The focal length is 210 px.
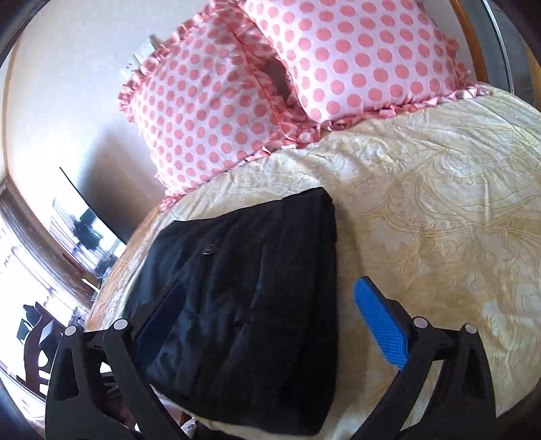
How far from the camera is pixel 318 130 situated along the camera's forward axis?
37.2cm

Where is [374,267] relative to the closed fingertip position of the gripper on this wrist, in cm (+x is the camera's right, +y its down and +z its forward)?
(8.0, 0.0, 1.7)

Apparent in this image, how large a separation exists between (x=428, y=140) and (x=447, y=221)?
0.15m

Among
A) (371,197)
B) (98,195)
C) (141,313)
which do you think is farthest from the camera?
(98,195)

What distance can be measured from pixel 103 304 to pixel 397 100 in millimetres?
827

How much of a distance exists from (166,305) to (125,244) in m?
1.03

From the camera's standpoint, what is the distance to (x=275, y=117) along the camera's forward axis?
417 millimetres

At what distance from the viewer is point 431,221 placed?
14.0 cm

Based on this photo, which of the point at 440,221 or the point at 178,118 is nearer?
the point at 440,221

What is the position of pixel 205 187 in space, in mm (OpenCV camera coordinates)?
(-167, -84, 514)

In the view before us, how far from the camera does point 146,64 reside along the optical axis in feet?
1.36

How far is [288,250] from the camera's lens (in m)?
0.16

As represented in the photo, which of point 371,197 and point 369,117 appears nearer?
point 371,197

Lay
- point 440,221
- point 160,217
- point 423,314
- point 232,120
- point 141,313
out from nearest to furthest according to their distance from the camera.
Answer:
point 141,313, point 423,314, point 440,221, point 232,120, point 160,217

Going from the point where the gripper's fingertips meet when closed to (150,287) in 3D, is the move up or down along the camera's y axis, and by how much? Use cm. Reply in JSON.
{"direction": "down", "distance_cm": 5.4}

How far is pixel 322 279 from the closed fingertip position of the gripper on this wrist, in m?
0.04

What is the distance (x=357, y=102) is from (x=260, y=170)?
235mm

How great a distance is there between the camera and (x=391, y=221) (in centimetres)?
16.6

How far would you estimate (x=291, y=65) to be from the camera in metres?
0.34

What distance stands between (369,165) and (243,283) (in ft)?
0.67

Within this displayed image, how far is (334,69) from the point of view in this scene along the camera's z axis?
0.958ft

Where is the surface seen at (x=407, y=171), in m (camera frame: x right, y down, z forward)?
(0.156, -0.056, 0.194)

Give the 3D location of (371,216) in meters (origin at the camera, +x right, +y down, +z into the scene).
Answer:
(0.097, -0.004, 0.184)

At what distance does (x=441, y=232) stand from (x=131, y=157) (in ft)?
3.10

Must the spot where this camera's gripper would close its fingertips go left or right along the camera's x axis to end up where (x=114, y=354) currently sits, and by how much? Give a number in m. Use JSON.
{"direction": "left", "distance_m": 0.053}

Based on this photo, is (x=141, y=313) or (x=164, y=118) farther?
(x=164, y=118)

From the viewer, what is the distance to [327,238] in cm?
16.0
